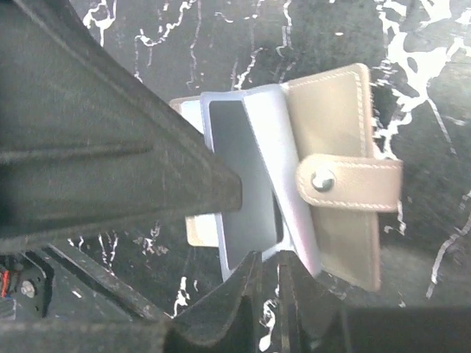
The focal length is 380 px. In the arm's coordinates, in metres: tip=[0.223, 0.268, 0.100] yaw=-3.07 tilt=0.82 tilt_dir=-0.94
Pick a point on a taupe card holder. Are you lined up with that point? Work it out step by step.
Taupe card holder: pixel (348, 183)
Where the gripper would land if lowered vertically: (317, 230)
Gap right in the picture ~ 0.024 m
Gap up in the picture ~ 0.028 m
Picture right, in the arm's axes = (cos(yaw), sin(yaw)) = (cos(-3.07), sin(-3.07)) = (-0.997, -0.072)
Picture up, in the arm's axes = (-sin(yaw), cos(yaw)) = (0.072, -0.997)
Move = gap right * picture right + gap up * picture up = 0.024 * (-0.997, -0.072) + 0.028 * (0.072, -0.997) = (-0.022, -0.030) m
New position = tip + move = (0.223, 0.268) + (-0.022, -0.030) = (0.201, 0.238) m
Distance to move = sqrt((-0.022)**2 + (-0.030)**2) = 0.037 m
Lined up (within 0.02 m)? 0.037 >= 0.02, so no
